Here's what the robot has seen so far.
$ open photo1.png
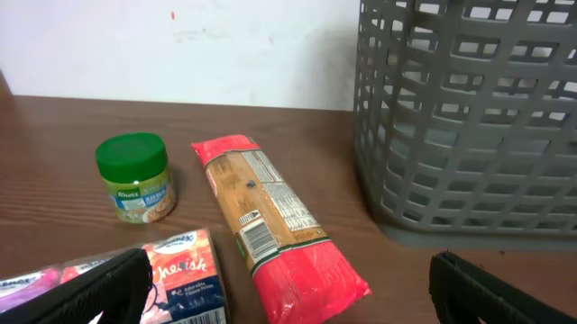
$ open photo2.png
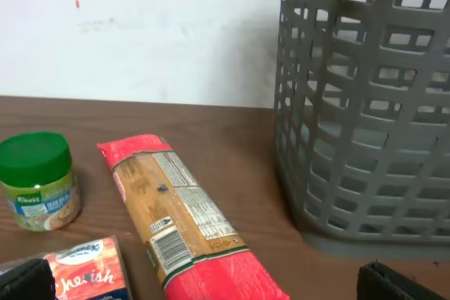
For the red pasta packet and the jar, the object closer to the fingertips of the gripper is the red pasta packet.
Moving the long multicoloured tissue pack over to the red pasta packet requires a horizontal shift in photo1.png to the right.
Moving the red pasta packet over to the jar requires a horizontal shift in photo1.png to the left.
